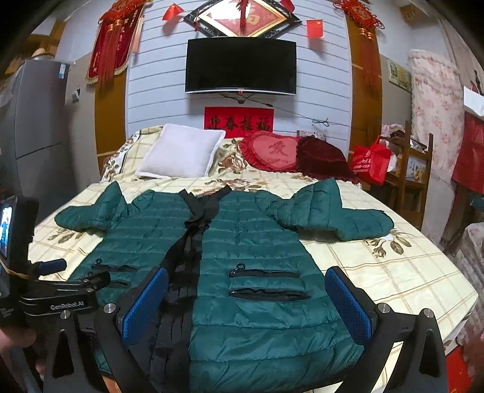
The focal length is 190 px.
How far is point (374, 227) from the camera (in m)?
0.403
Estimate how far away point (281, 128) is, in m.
1.165
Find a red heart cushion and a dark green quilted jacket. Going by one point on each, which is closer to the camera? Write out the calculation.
Red heart cushion: pixel (274, 150), depth ~ 111.2 cm
Dark green quilted jacket: pixel (268, 329), depth ~ 17.3 cm
Depths: 17.3 < 111.2
Closer: dark green quilted jacket
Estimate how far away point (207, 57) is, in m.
0.852
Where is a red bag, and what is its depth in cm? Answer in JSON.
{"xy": [370, 161], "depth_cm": 98.8}
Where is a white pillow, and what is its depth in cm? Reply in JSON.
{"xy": [184, 152], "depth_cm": 85.7}
